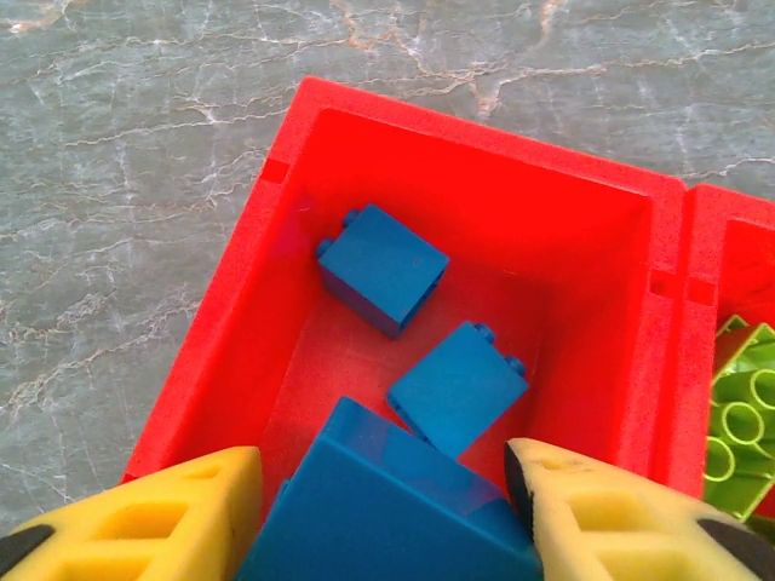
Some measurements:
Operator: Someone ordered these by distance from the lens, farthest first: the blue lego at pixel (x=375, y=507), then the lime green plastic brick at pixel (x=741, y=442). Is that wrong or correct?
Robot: wrong
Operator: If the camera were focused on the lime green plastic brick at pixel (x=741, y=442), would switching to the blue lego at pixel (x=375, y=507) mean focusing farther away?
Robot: no
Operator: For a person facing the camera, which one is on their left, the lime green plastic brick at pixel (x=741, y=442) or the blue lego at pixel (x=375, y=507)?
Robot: the lime green plastic brick
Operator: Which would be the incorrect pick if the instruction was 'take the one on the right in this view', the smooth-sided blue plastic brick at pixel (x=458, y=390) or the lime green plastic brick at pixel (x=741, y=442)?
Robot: the smooth-sided blue plastic brick
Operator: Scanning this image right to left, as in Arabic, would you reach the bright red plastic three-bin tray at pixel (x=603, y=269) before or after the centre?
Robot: before
